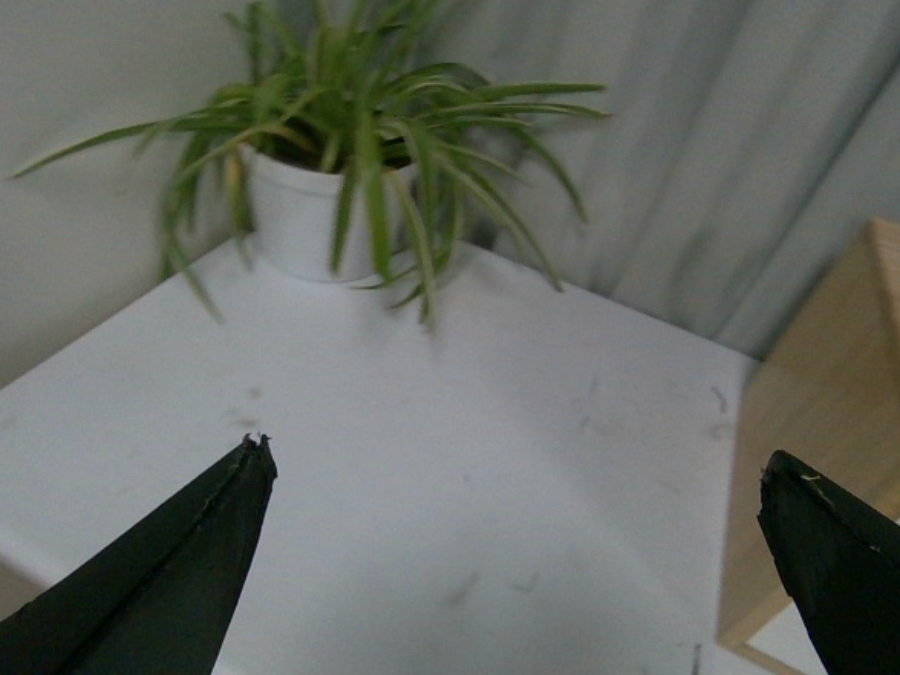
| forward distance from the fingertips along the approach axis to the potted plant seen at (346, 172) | 0.369 meters. |
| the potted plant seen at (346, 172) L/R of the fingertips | Left. |
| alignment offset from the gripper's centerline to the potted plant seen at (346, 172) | Left by 0.087 meters, down by 0.065 meters. |
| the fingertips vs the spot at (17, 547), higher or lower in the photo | Higher. |
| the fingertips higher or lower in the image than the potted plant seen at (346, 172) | Lower. |
